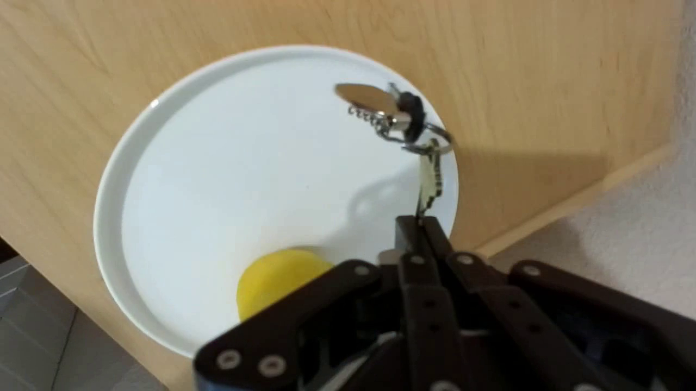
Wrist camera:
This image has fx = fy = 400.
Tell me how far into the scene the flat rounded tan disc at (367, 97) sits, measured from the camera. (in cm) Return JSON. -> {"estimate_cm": 27.5}
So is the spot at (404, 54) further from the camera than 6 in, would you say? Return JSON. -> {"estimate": true}
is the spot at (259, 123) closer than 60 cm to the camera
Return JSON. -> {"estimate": true}
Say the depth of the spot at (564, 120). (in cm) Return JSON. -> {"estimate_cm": 36.2}
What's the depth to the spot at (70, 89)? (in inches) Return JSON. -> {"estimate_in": 8.7}
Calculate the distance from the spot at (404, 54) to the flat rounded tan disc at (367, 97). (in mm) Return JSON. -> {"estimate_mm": 40}
